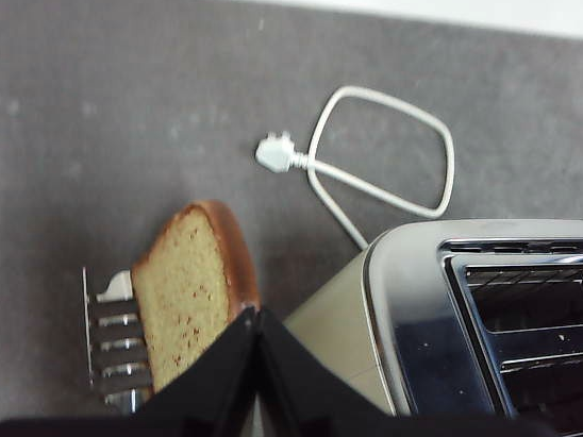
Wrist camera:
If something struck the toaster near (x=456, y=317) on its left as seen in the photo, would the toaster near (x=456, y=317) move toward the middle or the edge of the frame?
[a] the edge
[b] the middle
a

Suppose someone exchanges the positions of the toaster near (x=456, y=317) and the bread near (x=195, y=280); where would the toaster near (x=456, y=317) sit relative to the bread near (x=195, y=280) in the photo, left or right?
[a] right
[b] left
b

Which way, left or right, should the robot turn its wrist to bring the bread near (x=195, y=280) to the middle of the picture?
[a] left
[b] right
a

